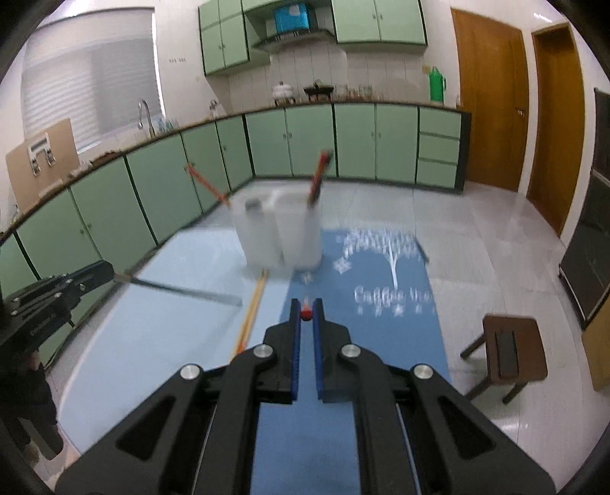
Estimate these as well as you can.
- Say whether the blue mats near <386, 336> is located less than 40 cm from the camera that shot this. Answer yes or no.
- Yes.
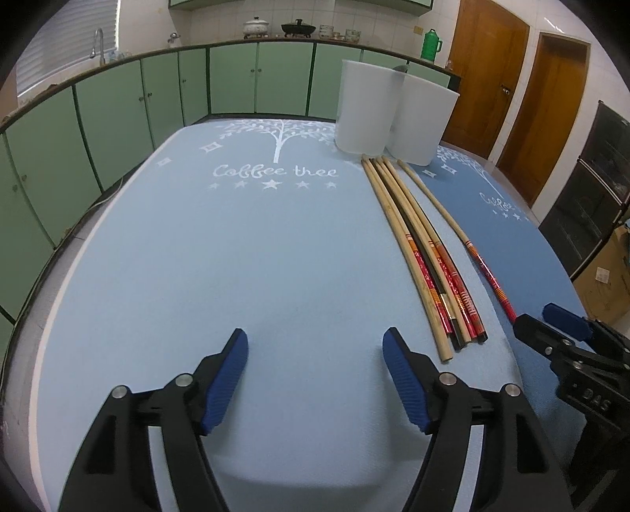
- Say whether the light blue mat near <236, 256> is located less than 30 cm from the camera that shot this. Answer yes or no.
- Yes.
